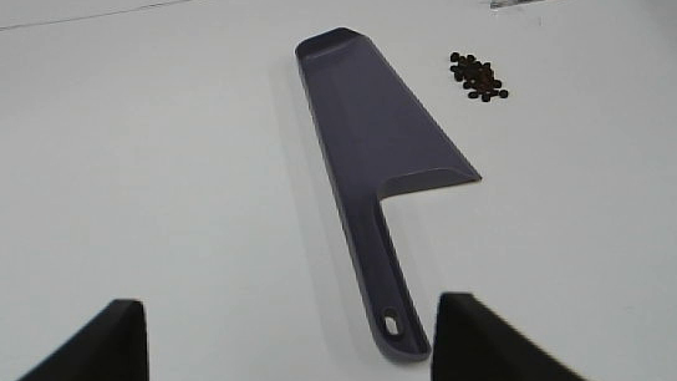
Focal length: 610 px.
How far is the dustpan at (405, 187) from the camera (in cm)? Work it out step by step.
Actual size ≈ 11.1 cm
Edges: (337, 206), (473, 169)
Size in pixels = √((473 - 337)² + (206 - 169)²) = 141 px
Depth = focal length · actual size / size in pixels = 610 · 11.1 / 141 = 48.0 cm
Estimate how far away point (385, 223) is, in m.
0.440
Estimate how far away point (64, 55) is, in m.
0.617
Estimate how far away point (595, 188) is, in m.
0.455
